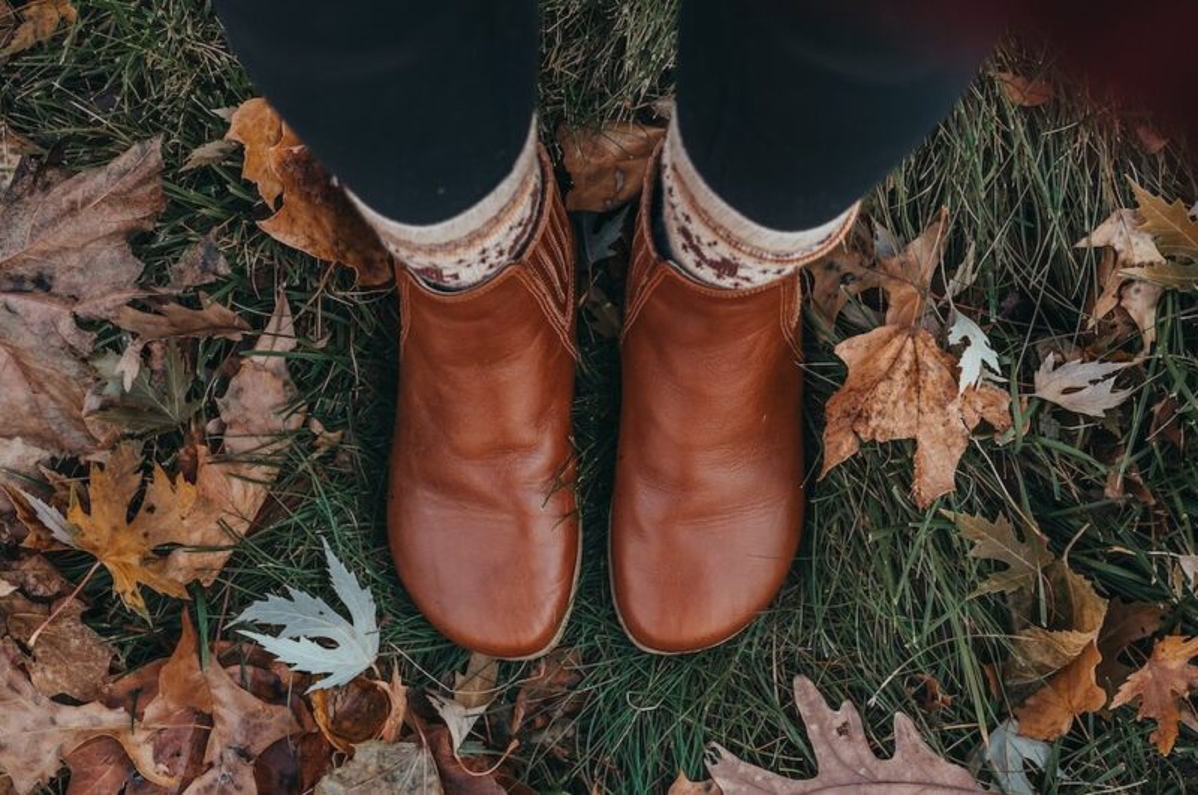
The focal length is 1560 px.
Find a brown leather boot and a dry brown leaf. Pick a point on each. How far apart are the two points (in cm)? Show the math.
Brown leather boot: pixel (491, 448), depth ≈ 83.8 cm
Dry brown leaf: pixel (249, 451), depth ≈ 89.2 cm
Gap across the image ≈ 14.3 cm
Depth gap = 89.2 - 83.8 = 5.4 cm
Distance = √(gap across the image² + depth gap²) = √(14.3² + 5.4²) = 15.3 cm
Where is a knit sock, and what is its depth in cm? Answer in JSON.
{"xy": [730, 231], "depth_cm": 66.9}
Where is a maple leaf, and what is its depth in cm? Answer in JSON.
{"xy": [304, 196], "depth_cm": 88.2}
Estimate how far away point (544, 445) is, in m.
0.851
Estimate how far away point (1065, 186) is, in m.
0.904
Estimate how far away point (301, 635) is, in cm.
86.5
